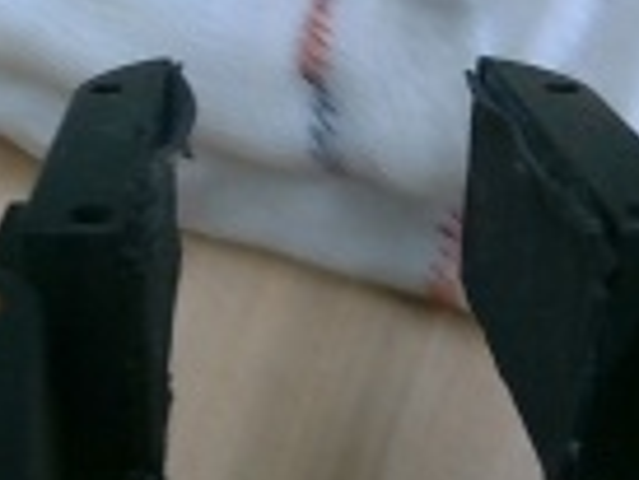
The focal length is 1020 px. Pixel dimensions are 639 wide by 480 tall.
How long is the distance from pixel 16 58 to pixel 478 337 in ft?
0.26

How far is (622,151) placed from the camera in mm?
92

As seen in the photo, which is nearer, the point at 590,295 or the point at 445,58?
the point at 590,295

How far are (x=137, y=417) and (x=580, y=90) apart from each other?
55mm

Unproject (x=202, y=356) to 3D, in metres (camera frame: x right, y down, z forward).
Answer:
(-0.017, 0.017, 0.147)

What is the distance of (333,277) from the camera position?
6.00 inches

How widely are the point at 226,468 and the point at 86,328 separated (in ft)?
0.21

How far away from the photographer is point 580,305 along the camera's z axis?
0.09 meters

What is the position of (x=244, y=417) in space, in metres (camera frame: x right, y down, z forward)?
(-0.011, 0.025, 0.144)

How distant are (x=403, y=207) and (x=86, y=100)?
0.189ft

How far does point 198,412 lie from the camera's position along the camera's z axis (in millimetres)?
144

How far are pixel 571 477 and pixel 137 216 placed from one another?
0.04 meters

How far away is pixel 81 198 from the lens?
0.08m

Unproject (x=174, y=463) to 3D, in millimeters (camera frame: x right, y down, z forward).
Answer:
(-20, 31, 141)

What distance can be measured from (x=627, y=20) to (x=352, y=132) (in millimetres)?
53

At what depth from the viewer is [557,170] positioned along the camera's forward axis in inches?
3.62

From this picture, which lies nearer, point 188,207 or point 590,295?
point 590,295

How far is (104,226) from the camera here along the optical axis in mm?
80

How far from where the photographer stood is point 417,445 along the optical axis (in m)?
0.14

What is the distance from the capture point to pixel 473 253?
12.0cm
